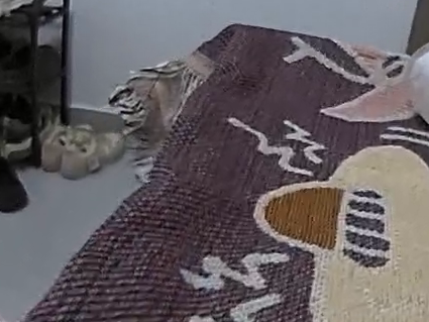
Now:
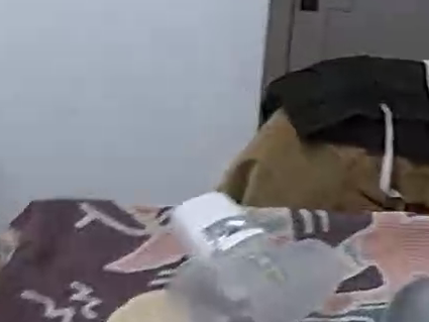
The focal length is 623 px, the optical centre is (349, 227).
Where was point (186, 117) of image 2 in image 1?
[337, 5]
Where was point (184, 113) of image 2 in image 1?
[335, 0]
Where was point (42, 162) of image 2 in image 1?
[175, 31]
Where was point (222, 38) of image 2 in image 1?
out of view
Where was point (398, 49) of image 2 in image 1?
out of view
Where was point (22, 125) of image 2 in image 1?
out of view
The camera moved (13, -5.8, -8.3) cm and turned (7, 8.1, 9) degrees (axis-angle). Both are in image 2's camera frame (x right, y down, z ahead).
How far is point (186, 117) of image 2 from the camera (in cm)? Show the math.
In image 1: (337, 5)
Lens distortion: too large to triangulate
Depth: about 178.3 cm
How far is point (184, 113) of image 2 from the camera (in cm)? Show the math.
In image 1: (335, 0)
Lens distortion: too large to triangulate
Depth: about 177.6 cm
